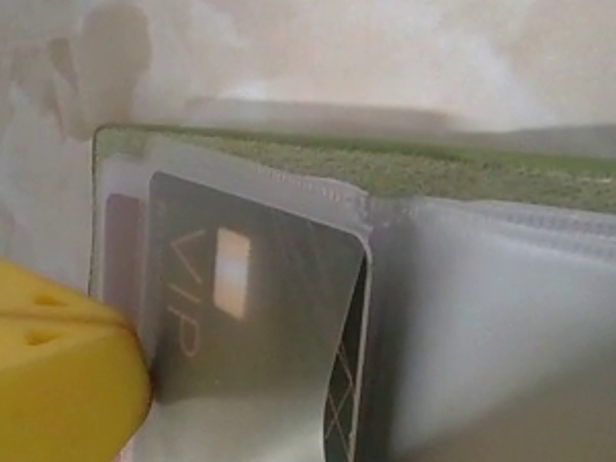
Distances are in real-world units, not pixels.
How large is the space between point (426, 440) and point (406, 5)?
0.053 meters

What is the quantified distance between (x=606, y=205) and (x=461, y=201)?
0.68 inches

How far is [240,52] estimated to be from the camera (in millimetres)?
123

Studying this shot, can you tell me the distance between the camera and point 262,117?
12.0 centimetres

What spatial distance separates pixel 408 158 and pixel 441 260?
1.3cm

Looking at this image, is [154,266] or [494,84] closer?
[494,84]

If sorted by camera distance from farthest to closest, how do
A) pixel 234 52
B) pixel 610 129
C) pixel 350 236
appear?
1. pixel 234 52
2. pixel 350 236
3. pixel 610 129

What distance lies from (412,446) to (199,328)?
0.044 metres

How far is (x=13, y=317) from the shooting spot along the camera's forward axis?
0.119m

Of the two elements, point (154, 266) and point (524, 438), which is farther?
point (154, 266)

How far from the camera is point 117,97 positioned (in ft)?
0.495

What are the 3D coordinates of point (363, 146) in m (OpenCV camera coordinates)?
(0.007, -0.011, 0.104)

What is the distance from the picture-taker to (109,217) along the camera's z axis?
0.149m

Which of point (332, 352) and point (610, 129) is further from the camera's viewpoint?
point (332, 352)

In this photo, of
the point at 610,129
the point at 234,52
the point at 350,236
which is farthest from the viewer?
the point at 234,52

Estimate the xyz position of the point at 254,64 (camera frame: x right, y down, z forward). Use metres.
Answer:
(-0.008, -0.025, 0.120)

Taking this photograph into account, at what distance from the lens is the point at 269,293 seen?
0.114 meters

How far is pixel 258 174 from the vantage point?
11.7cm

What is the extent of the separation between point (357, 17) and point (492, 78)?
0.075 feet

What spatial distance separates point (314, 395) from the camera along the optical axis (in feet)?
0.353

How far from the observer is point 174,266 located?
0.434 feet

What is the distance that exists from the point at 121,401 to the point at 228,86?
0.167 feet

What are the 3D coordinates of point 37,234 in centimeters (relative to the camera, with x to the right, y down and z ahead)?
(-6.0, 0.1, 18.1)
